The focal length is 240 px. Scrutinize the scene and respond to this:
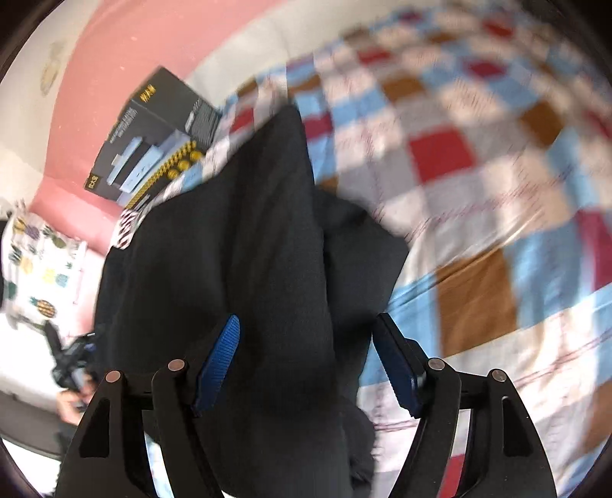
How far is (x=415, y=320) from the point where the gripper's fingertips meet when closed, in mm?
84

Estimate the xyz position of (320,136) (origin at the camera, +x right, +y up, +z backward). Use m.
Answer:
(0.023, 0.172, -0.301)

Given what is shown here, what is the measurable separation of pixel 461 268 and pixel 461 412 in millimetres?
105

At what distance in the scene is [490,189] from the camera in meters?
0.152

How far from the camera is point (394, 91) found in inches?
10.21

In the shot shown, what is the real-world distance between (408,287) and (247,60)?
0.656 meters

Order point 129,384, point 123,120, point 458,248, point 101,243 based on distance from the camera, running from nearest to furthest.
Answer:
1. point 129,384
2. point 458,248
3. point 123,120
4. point 101,243

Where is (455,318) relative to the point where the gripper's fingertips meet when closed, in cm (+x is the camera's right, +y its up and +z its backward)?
(10.6, -0.5, -0.8)

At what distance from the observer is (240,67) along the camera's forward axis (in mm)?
467

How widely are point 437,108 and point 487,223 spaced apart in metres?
0.170

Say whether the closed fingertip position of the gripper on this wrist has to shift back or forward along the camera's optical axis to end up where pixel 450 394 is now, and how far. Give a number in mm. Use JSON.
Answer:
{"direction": "back", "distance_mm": 75}

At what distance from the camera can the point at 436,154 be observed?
0.194 metres

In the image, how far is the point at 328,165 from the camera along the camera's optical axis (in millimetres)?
270

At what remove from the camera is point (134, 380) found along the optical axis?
0.209ft

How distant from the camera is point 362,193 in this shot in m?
0.227

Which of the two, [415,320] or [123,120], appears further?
[123,120]

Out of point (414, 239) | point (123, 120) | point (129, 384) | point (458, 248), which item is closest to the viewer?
point (129, 384)

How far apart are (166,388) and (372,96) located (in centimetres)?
38.5

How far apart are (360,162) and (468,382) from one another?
23.8 centimetres

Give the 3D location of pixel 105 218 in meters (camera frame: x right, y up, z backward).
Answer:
(-1.107, 0.223, -0.966)

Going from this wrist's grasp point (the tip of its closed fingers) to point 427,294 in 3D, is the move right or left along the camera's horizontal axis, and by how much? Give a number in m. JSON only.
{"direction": "right", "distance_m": 0.089}

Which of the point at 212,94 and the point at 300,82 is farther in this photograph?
the point at 212,94

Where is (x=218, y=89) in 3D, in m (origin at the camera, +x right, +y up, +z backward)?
(-0.242, 0.483, -0.515)

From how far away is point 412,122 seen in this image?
0.225 metres

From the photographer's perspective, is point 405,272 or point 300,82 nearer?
point 405,272

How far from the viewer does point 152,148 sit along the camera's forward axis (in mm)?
457

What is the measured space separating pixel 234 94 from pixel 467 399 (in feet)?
2.421
